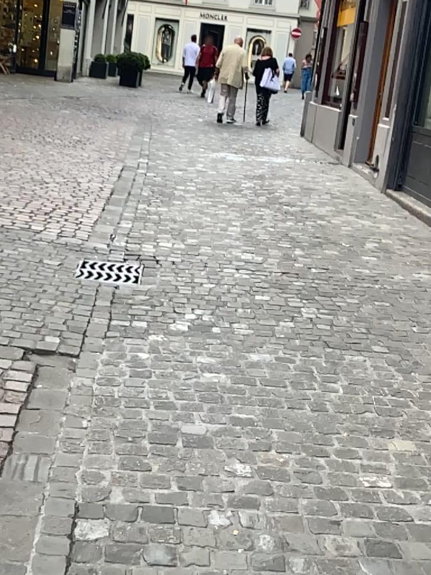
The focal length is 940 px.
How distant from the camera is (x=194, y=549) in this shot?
264cm

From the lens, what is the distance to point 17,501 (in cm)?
277

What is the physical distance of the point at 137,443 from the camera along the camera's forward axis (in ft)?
10.7

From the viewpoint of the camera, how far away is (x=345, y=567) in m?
2.63

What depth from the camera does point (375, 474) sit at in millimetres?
3229

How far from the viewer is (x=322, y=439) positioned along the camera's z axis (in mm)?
3465

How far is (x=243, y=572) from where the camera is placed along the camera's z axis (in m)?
2.56

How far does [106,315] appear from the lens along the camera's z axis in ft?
15.1

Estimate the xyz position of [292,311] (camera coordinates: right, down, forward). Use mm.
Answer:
(401, 123, 4952)

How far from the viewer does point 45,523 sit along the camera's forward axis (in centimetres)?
267
